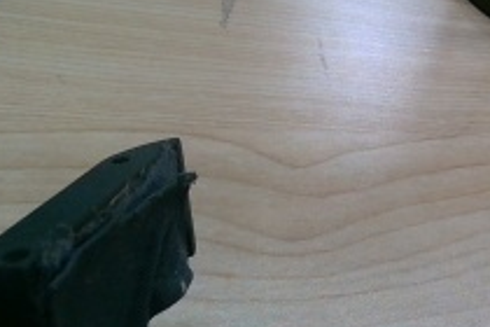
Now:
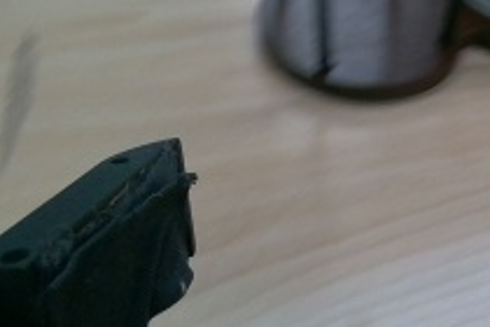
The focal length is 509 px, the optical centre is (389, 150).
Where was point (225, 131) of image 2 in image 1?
[431, 41]
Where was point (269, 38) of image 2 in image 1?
out of view
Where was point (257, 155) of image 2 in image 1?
[466, 68]
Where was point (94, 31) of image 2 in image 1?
out of view
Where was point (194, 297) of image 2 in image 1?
[428, 174]
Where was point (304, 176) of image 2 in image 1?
out of view
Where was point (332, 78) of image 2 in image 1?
out of view
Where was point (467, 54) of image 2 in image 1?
out of view
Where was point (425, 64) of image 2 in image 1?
out of view
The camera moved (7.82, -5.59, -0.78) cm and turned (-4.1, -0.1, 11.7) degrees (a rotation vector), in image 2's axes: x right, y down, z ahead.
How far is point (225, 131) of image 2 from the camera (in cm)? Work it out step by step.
Match in image 1: (431, 41)
Lens distortion: small
Corrected for the turn = (431, 41) rotated by (4.1, 0.1, -11.7) degrees = (406, -4)
Parallax in x = 406 - 225 = 181 px
Pixels from centre = 406 - 389 = 17 px
Depth = (focal length · move right - pixels from centre · move ahead) / parallax = (509 · 7.82 - 17 · (-0.78)) / 181 = (3980.38 - (-13.26)) / 181 = 3993.64 / 181 = 22.1 cm
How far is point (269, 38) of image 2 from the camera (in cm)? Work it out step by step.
Match in image 1: out of view, so can't triangulate
Estimated depth ≈ 24.5 cm
